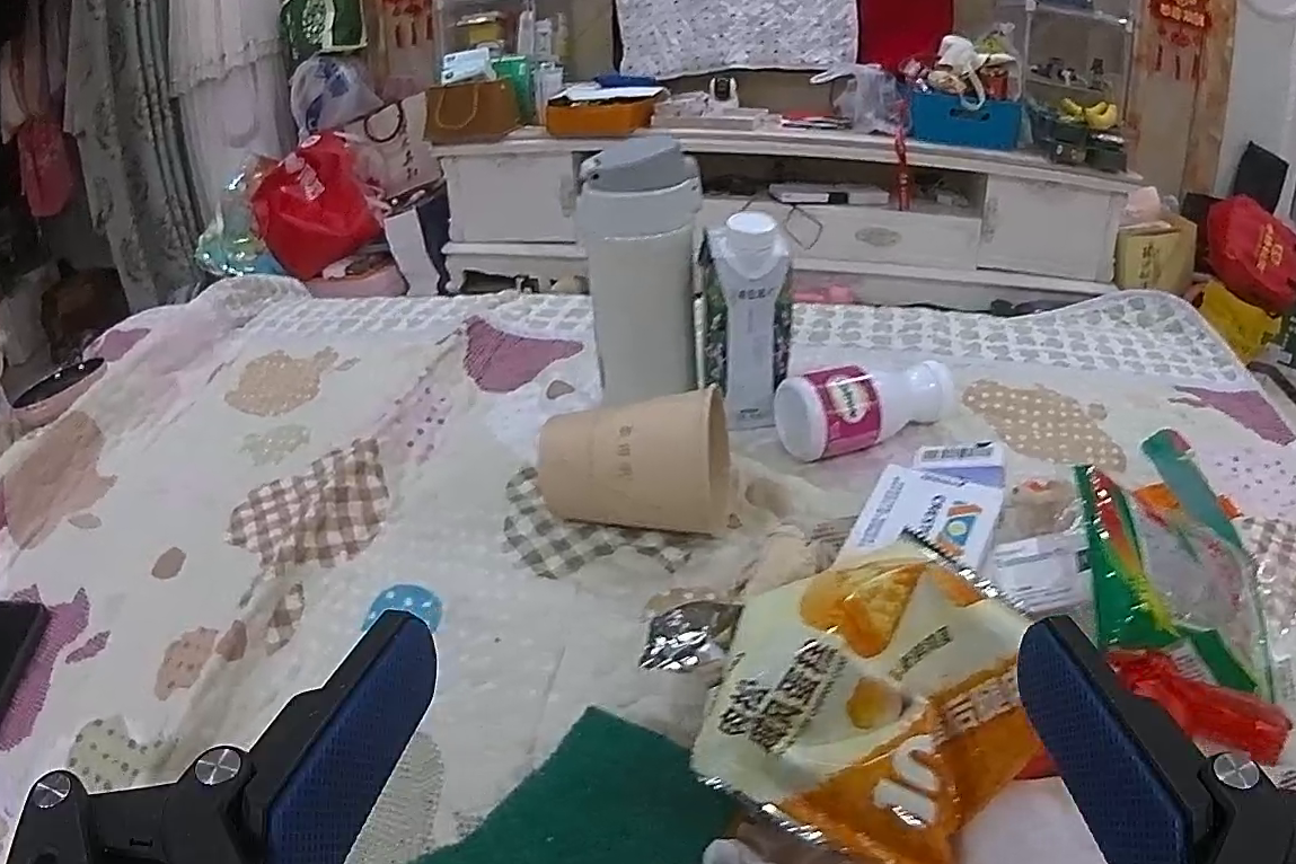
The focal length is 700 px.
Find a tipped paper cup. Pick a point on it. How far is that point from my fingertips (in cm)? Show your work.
Where the fingertips would meet: pixel (725, 615), depth ≈ 13.1 cm
Tipped paper cup: pixel (642, 458), depth ≈ 31.5 cm
Ahead = object depth − fingertip depth = 31.5 − 13.1 = 18.4 cm
Right of the fingertips ≈ -3.8 cm
Down from the fingertips ≈ -2.4 cm
Total distance = √(ahead² + right² + down²) = √(18.4² + (-3.8)² + (-2.4)²) = 18.9 cm
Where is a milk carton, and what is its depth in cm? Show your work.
Location: (749, 328)
Edge pixels: (743, 429), (748, 211)
Size in the image = √((748 − 743)² + (429 − 211)²) = 218 px
True size ≈ 13.2 cm
Depth = focal length × true size ÷ size in the image = 700 × 13.2 ÷ 218 = 42.4 cm
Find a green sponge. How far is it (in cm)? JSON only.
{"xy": [569, 836], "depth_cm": 18.3}
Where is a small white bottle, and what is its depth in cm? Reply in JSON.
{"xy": [856, 402], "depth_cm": 38.8}
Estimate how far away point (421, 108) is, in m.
1.886
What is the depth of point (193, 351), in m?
0.508
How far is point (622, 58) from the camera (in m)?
1.868
